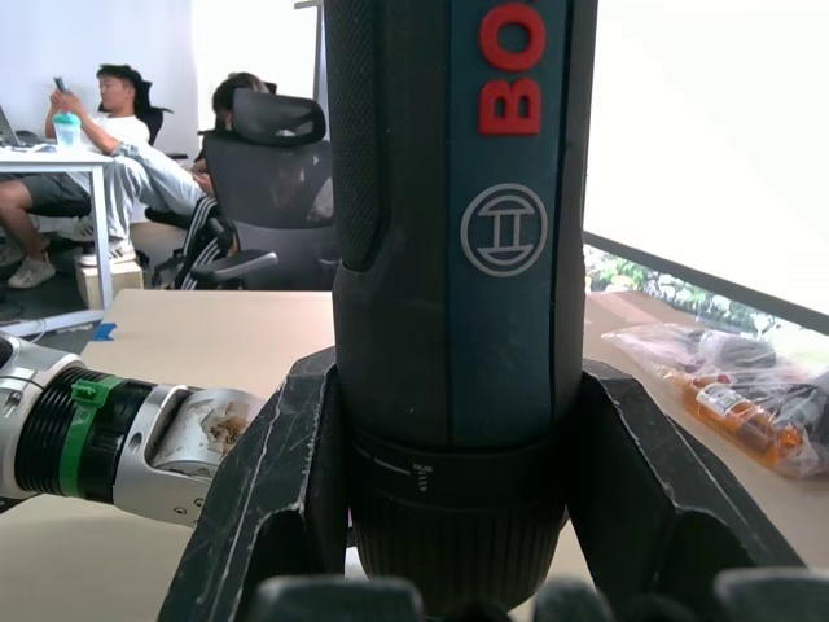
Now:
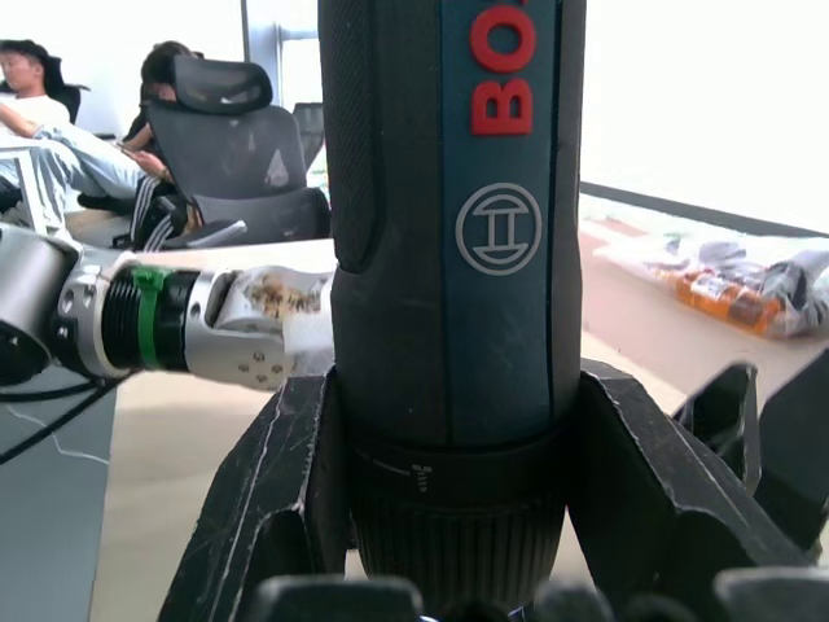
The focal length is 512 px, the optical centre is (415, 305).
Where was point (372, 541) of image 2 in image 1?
on the gripper
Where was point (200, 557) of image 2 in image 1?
on the gripper
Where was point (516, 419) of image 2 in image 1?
on the gripper
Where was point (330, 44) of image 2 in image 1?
on the gripper
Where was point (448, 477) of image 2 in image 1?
on the gripper
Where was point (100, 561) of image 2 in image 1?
out of view
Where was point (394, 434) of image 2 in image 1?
on the gripper
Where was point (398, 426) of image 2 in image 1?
on the gripper
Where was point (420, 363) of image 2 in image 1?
on the gripper
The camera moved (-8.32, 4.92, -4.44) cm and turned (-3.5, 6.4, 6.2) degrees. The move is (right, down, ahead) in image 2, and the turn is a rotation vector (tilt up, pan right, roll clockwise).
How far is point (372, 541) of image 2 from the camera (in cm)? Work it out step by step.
Match in image 1: it moves with the camera, so can't triangulate
Depth ~ 8.6 cm
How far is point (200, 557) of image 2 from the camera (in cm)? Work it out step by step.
Match in image 1: it moves with the camera, so can't triangulate
Depth ~ 5.4 cm
